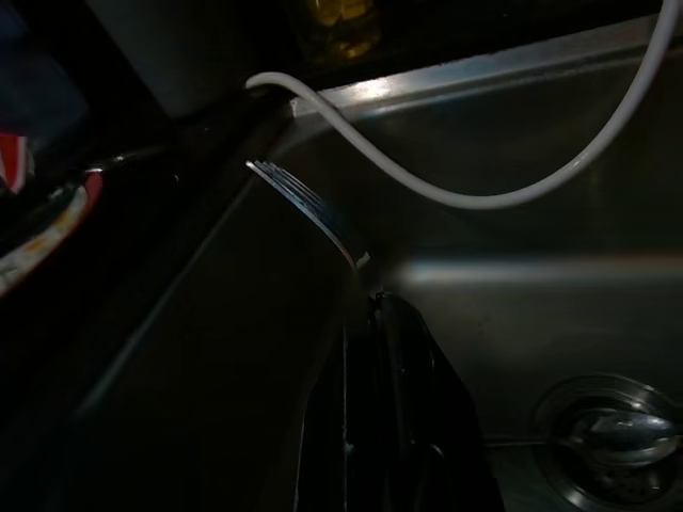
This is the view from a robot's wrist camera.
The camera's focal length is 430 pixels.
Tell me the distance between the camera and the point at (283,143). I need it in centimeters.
around 36.7 centimeters
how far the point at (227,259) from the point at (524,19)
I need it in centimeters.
around 27.5 centimeters
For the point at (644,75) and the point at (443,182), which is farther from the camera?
the point at (443,182)
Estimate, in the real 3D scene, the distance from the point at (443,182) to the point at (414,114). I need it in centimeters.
around 6.5 centimeters
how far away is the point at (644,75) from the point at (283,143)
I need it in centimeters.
around 25.9 centimeters
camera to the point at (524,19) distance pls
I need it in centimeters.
around 31.1 centimeters
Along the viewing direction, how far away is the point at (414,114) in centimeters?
around 34.5 centimeters
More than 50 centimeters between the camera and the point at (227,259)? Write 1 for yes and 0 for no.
0
